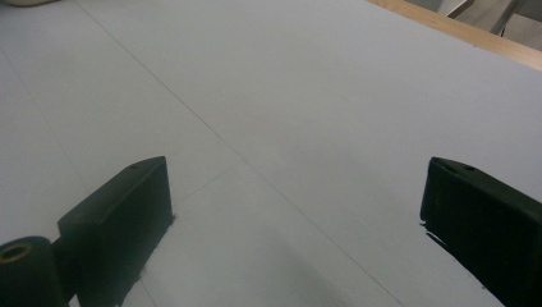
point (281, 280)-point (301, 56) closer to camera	Point (281, 280)
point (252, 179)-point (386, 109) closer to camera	Point (252, 179)
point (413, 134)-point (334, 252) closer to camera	Point (334, 252)
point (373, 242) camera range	167mm
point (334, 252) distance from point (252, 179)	70mm
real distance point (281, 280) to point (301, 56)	221mm
